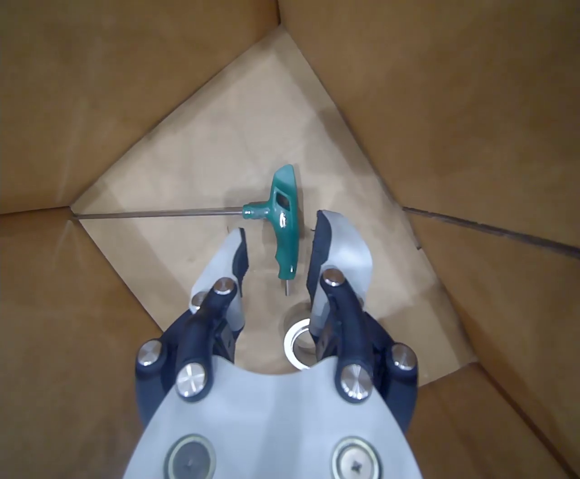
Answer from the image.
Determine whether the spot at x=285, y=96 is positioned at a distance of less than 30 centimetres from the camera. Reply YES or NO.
YES.
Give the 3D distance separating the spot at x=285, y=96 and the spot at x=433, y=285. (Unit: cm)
17.2 centimetres.
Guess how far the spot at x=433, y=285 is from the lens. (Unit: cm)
15.5 centimetres.
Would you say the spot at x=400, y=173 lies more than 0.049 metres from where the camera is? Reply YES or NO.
YES.
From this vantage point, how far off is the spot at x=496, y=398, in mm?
131 millimetres.
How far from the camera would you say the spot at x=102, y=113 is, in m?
0.113 metres.
